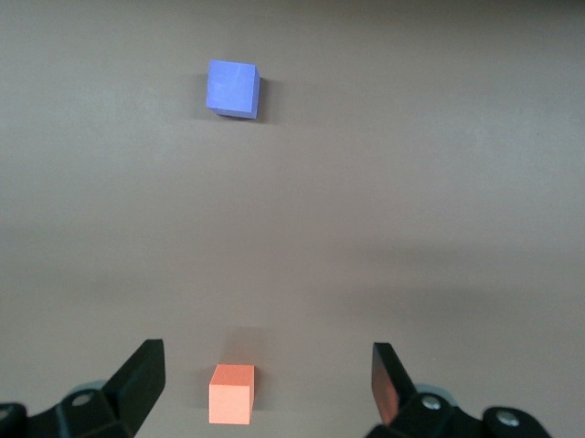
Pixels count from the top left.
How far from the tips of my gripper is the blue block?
38.6 cm.

